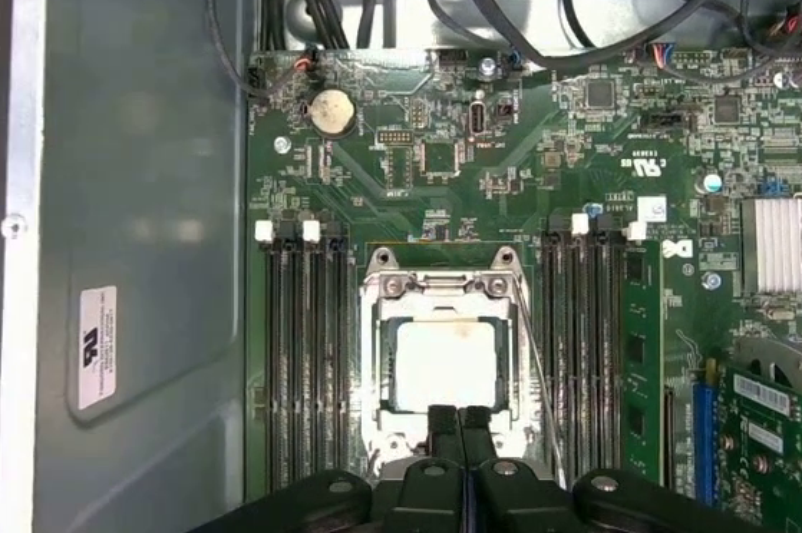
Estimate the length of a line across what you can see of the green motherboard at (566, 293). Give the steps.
Physical size ≈ 18.1 cm
Edges: (566, 75), (566, 477)
Apparent size = 477 - 75 = 402 px
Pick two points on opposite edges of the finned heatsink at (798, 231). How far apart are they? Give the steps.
Physical size ≈ 4.1 cm
Edges: (797, 198), (801, 293)
Apparent size = √((801 - 797)² + (293 - 198)²) = 95 px
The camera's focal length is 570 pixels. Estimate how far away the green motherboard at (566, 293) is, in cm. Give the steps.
Depth = focal length × physical size / apparent size = 570 × 18.1 / 402 = 25.7 cm
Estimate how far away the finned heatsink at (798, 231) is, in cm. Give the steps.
Depth = focal length × physical size / apparent size = 570 × 4.1 / 95 = 24.6 cm
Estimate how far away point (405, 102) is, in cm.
26.1
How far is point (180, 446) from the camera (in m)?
0.198
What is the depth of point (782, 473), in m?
0.196
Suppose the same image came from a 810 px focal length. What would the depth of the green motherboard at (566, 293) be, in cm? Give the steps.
Depth = focal length × physical size / apparent size = 810 × 18.1 / 402 = 36.5 cm
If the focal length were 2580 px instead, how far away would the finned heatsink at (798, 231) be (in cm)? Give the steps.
Depth = focal length × physical size / apparent size = 2580 × 4.1 / 95 = 111.3 cm
